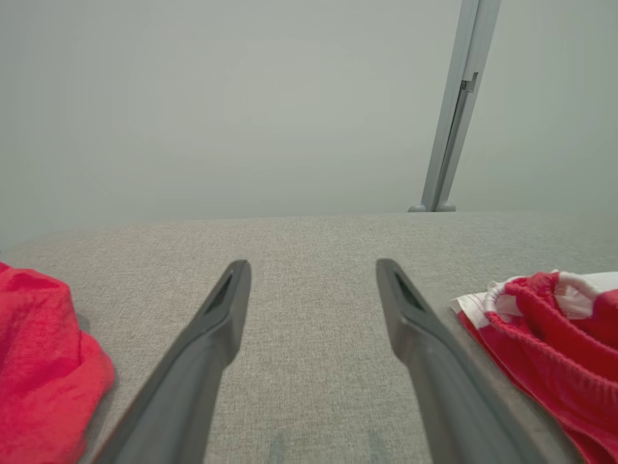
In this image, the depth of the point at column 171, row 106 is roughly 57.8cm.
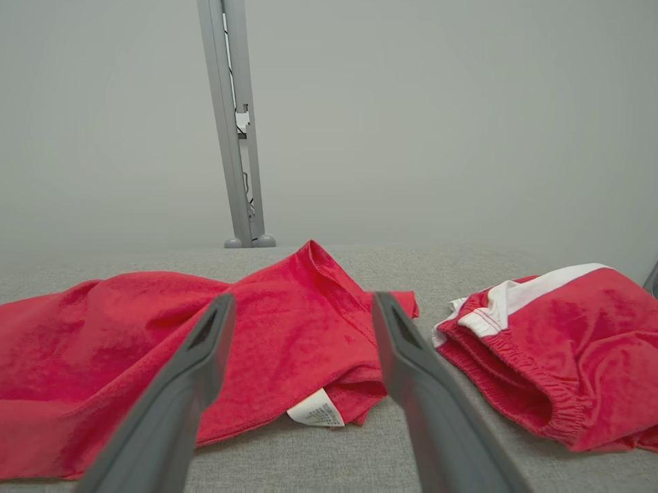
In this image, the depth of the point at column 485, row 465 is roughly 5.7cm.
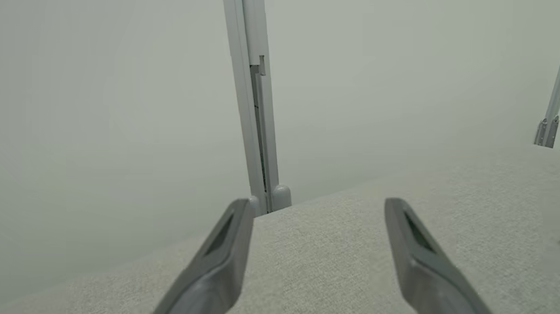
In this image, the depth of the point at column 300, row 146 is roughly 69.6cm.
